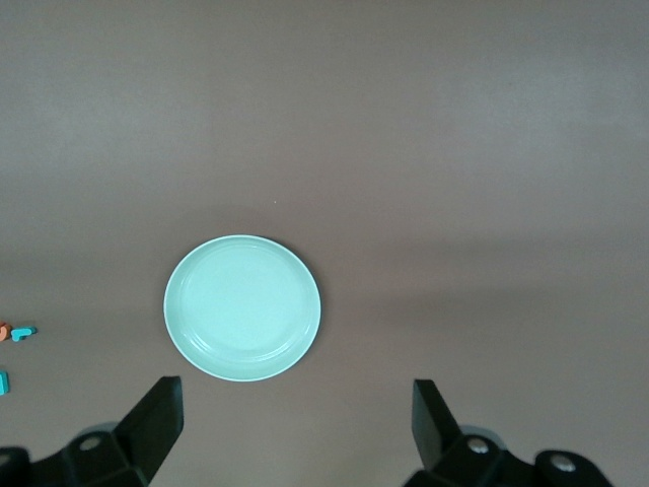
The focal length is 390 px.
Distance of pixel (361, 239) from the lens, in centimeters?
I'd estimate 51.7 cm.

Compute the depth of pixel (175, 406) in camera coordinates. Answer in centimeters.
Its depth is about 14.4 cm.

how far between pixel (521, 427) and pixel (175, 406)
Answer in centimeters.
Best guess: 60.3 cm.

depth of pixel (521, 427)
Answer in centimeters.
Its depth is about 58.6 cm.

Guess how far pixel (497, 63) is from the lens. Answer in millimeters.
It's roughly 483 mm from the lens.

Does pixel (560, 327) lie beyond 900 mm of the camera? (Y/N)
N

